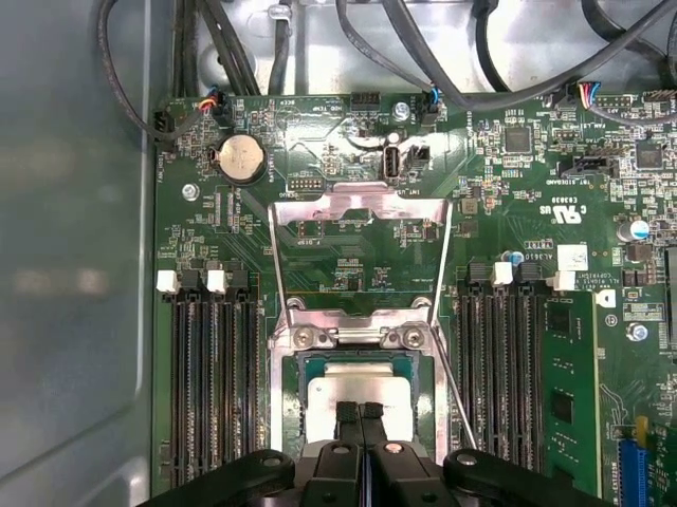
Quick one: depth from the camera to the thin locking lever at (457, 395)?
approximately 17.9 centimeters

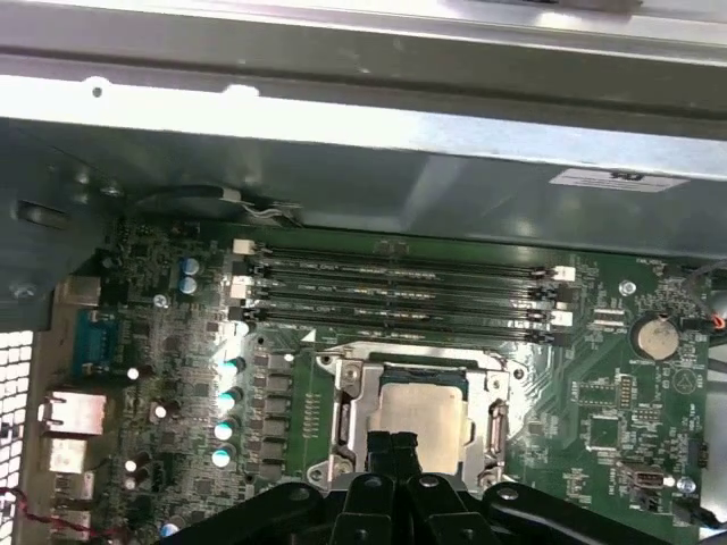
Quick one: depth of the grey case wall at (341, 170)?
approximately 13.6 centimeters

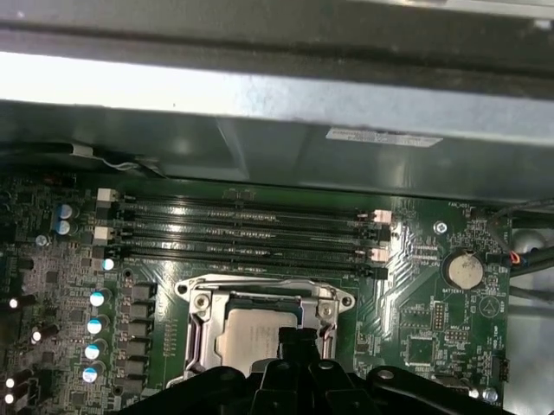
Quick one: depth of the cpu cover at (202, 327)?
approximately 18.9 centimeters

